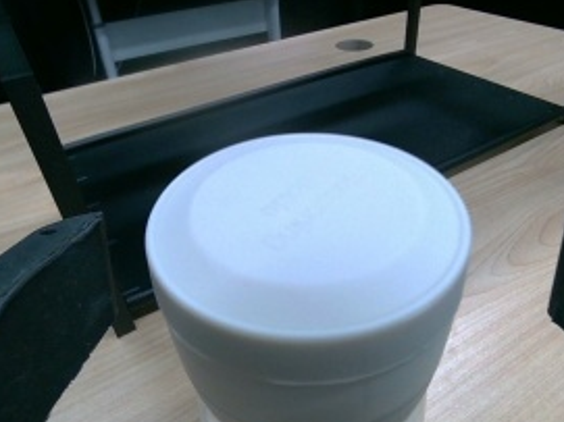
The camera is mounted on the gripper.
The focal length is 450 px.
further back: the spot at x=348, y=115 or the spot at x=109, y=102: The spot at x=109, y=102.
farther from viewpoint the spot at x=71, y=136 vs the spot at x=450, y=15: The spot at x=450, y=15.
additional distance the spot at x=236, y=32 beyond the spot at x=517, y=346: 152 cm.
